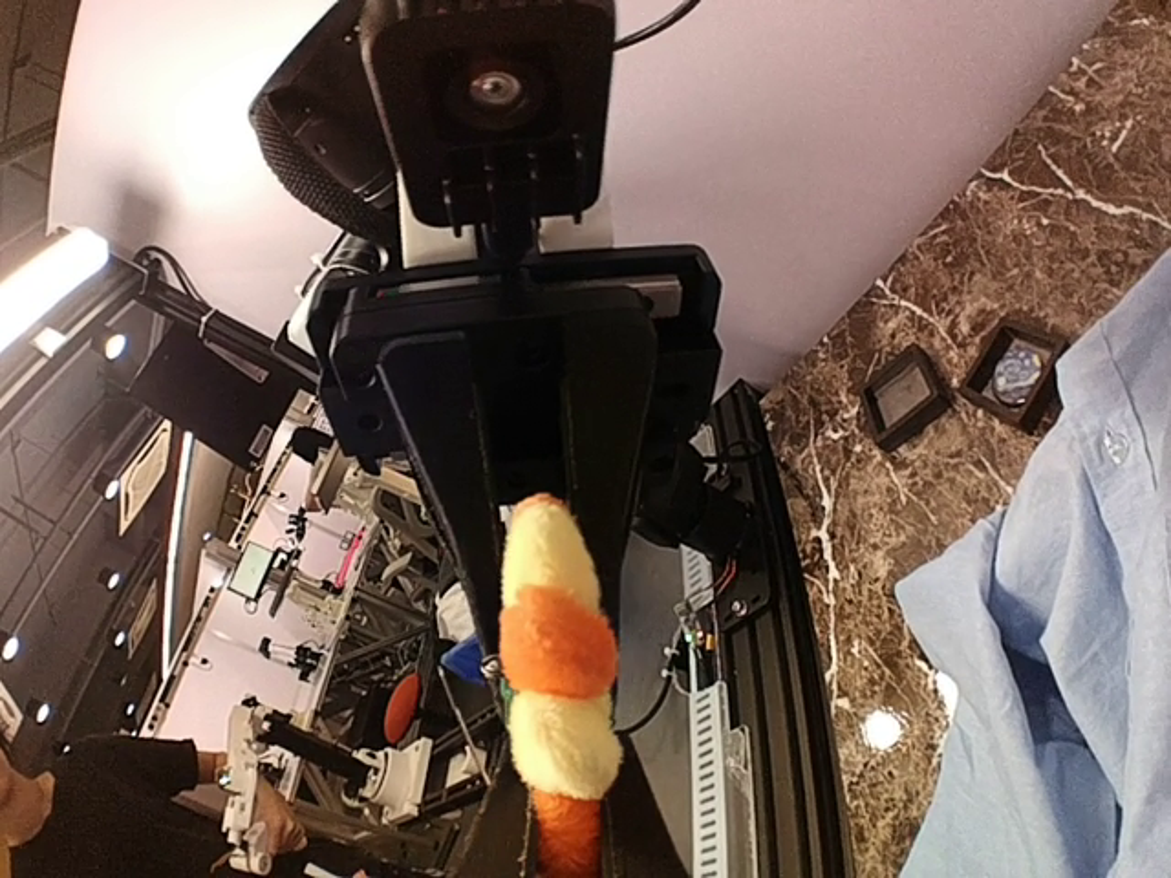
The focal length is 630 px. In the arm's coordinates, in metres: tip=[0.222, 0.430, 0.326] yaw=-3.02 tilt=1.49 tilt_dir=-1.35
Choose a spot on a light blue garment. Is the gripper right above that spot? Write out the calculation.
Light blue garment: pixel (1063, 730)
Where the gripper would land: (1047, 846)
Error right in the image: about 0.022 m
Error up in the image: about 0.057 m
Image right, in the arm's axes = (cos(yaw), sin(yaw)) = (cos(-3.02), sin(-3.02)) = (-0.993, -0.121)
Image up, in the arm's axes = (-sin(yaw), cos(yaw)) = (0.121, -0.993)
Move = error right * image right + error up * image up = 0.022 * (-0.993, -0.121) + 0.057 * (0.121, -0.993) = (-0.015, -0.059) m
New position = tip + move = (0.222, 0.430) + (-0.015, -0.059) = (0.207, 0.371) m
Distance to move = sqrt((-0.015)^2 + (-0.059)^2) = 0.061 m
Lined up (within 0.02 m)? 0.061 >= 0.02, so no
